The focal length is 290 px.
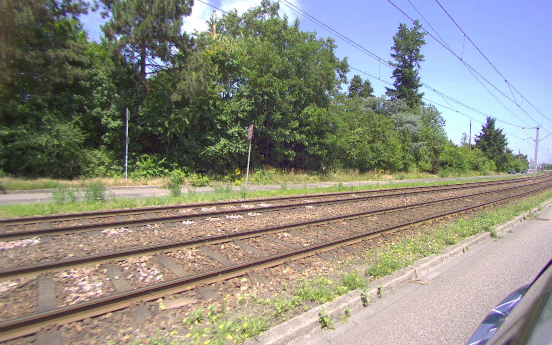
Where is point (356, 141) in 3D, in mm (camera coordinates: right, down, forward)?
(9433, -2933, 31807)

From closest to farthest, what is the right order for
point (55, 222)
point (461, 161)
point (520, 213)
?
point (55, 222), point (520, 213), point (461, 161)

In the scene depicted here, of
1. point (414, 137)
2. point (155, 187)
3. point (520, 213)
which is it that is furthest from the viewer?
point (414, 137)

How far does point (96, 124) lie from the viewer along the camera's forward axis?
652 inches

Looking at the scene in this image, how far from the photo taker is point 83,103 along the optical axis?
14814 millimetres

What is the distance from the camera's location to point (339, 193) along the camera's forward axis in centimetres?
1345

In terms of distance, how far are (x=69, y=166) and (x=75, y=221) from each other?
904cm

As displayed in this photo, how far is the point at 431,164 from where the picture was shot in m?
40.6

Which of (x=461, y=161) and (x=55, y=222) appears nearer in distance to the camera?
(x=55, y=222)

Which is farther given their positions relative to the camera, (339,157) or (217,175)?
(339,157)

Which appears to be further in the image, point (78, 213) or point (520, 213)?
point (520, 213)

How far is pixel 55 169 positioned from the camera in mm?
13536

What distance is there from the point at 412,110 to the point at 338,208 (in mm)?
42527

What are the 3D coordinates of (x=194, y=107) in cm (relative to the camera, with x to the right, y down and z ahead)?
(-455, -344, 1662)

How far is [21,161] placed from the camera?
13.6 metres

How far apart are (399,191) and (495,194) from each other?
6187 millimetres

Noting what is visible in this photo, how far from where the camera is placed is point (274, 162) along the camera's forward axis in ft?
73.8

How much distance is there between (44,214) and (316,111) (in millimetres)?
18424

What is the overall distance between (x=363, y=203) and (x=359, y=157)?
18.9 m

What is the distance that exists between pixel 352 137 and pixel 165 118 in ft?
58.5

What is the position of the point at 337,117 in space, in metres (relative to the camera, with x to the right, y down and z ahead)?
(5.48, -4.19, 23.84)

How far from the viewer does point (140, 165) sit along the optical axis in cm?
1582

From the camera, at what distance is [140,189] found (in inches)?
575
